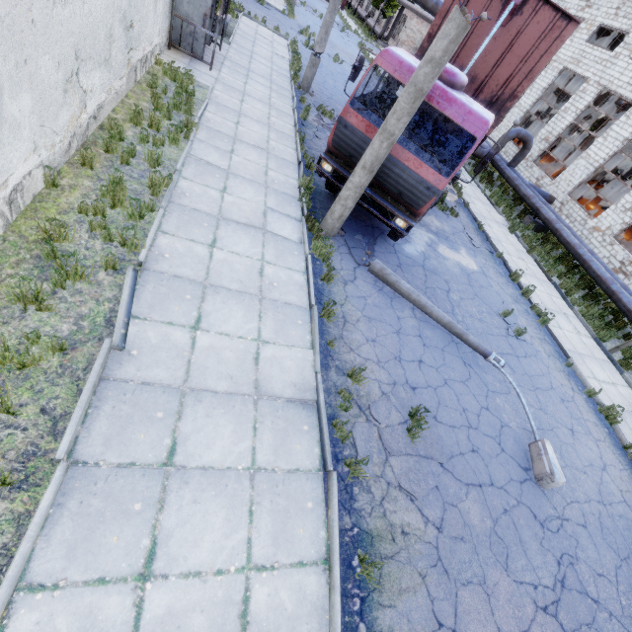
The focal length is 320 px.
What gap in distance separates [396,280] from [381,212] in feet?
5.62

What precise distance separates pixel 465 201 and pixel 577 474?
41.1 ft

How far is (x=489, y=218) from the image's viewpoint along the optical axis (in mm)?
15852

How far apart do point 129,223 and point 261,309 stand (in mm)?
2776

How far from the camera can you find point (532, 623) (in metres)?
4.42

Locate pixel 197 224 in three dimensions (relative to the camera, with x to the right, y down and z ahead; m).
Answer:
(-2.39, -1.84, 6.36)

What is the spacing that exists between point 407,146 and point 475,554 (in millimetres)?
7618

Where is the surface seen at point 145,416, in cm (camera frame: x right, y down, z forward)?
(-210, 123, 389)

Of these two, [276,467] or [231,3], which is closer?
[276,467]

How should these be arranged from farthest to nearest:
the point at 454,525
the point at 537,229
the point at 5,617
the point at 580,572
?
the point at 537,229
the point at 580,572
the point at 454,525
the point at 5,617

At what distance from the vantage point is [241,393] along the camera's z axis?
4.61 metres

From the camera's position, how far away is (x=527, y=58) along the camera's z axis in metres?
8.00

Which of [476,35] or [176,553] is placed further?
[476,35]

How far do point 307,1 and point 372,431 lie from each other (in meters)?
54.1

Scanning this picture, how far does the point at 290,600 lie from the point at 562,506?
18.5ft

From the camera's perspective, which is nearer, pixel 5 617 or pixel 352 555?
pixel 5 617

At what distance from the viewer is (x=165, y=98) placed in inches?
352

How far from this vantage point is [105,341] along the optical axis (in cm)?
408

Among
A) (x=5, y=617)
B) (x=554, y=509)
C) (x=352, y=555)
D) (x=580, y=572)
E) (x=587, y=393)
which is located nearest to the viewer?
(x=5, y=617)

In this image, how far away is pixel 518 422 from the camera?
7.01 metres

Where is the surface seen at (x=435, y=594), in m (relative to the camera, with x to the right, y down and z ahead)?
(1.55, 3.61, 4.09)

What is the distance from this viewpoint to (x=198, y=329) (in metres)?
4.94

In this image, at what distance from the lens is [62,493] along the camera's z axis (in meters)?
3.16
